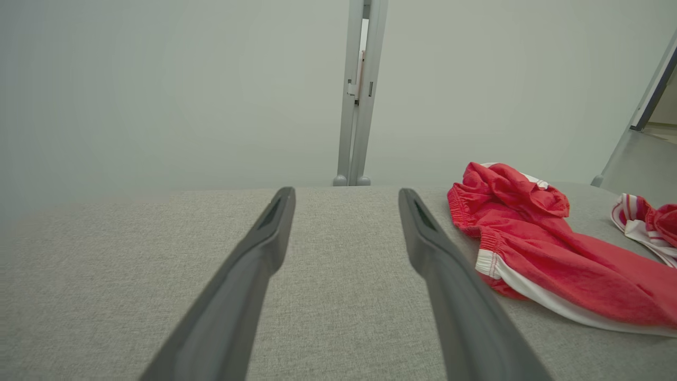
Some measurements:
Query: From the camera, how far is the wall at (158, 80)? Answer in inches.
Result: around 22.1 in
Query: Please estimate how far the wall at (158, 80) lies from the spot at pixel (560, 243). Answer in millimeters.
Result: around 762 mm
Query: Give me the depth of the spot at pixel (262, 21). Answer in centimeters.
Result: around 54.6 cm
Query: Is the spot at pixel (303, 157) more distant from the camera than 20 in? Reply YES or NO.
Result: YES
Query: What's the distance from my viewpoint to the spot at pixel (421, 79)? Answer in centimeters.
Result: around 65.5 cm
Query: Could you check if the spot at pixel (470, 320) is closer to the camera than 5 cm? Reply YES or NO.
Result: NO
